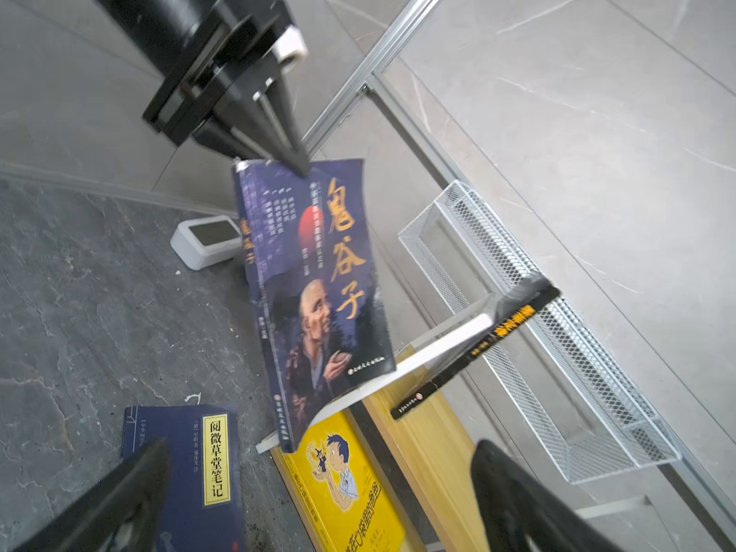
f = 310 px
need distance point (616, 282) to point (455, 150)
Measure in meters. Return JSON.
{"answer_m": 0.344}
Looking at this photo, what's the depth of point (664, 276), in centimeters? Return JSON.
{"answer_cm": 54.2}
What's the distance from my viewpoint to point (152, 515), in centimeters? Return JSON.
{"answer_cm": 7.4}
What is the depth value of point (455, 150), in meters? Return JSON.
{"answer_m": 0.658}
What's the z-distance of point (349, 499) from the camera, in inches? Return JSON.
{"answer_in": 17.8}
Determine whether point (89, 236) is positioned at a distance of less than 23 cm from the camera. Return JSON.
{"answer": false}
